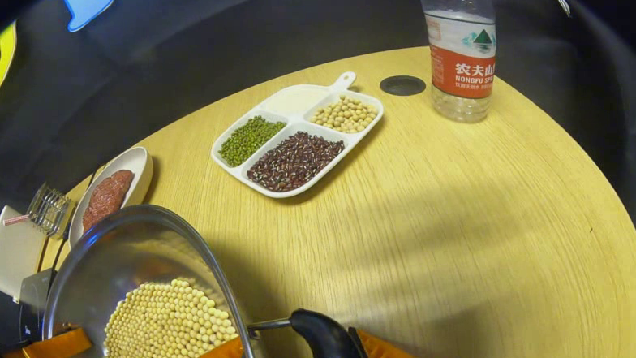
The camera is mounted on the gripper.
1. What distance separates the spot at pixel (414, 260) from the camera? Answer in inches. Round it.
Roughly 6 in from the viewpoint.
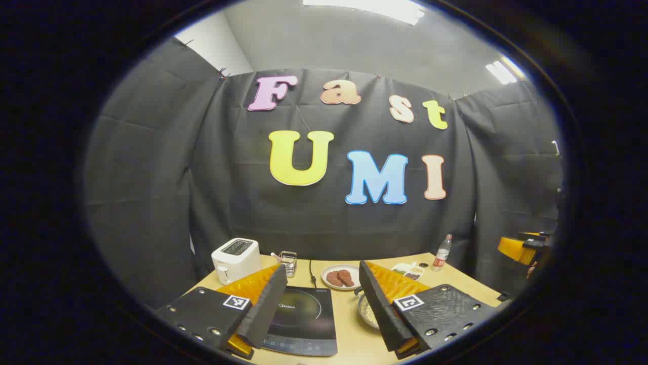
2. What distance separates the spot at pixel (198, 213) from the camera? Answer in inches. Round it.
Roughly 31 in from the viewpoint.
